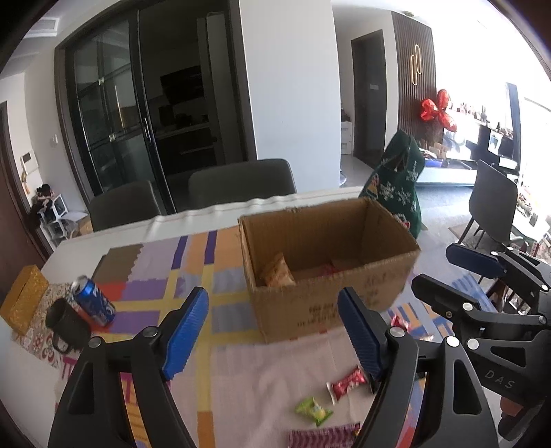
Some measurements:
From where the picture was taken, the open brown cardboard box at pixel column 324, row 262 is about 41.8 cm away.
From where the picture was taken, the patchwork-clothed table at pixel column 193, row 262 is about 48.0 cm away.
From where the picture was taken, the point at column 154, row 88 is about 241.8 cm away.
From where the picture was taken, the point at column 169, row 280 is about 43.6 cm away.
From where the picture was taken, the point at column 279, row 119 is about 122.1 cm away.
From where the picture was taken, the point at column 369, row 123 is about 278.0 cm away.
